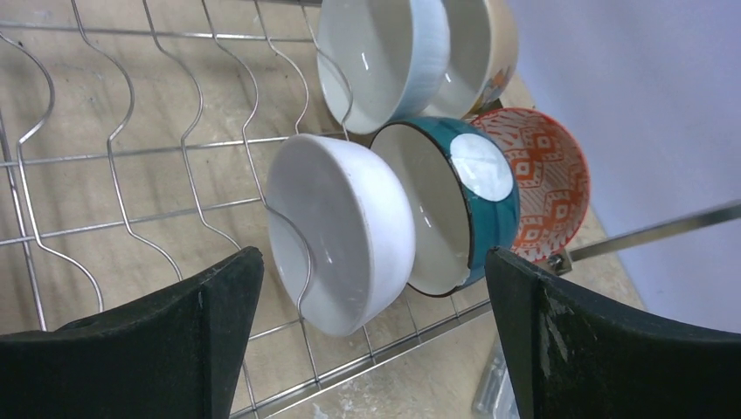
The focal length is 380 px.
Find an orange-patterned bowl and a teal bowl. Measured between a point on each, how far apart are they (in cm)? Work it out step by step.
Orange-patterned bowl: pixel (542, 179), depth ≈ 31.9 cm
Teal bowl: pixel (446, 205), depth ≈ 23.3 cm
Difference in the image plane ≈ 10.0 cm
Depth difference = 31.9 - 23.3 = 8.6 cm
Total distance = sqrt(difference in the image plane^2 + depth difference^2) = sqrt(10.0^2 + 8.6^2) = 13.2 cm
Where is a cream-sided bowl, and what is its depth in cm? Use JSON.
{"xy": [484, 48], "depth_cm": 27.1}
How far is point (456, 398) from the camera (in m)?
0.318
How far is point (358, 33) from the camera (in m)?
0.295
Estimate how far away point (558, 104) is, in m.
0.512
